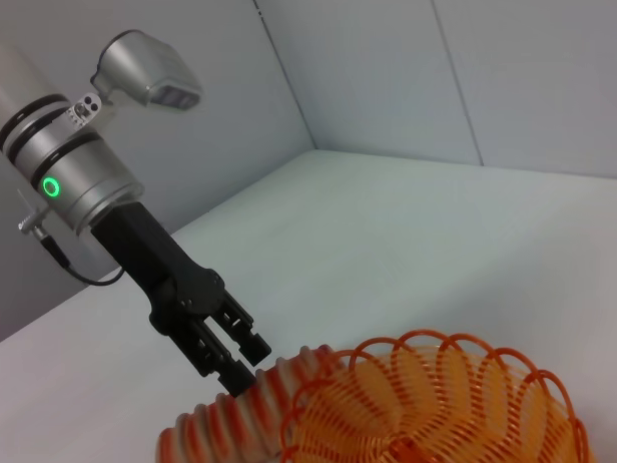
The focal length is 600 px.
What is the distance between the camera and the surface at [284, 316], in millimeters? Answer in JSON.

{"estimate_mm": 547}

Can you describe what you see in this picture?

A silver and black robot arm with a gripper reaches down to a red and tan ridged object beside an orange basket with a looped rim, on a white surface with pale walls behind.

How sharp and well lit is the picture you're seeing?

Brightly lit but slightly soft.

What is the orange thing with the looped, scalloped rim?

It is an orange basket.

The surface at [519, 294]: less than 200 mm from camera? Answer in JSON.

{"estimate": false}

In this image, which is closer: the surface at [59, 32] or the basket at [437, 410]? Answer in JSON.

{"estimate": "basket at [437, 410]"}

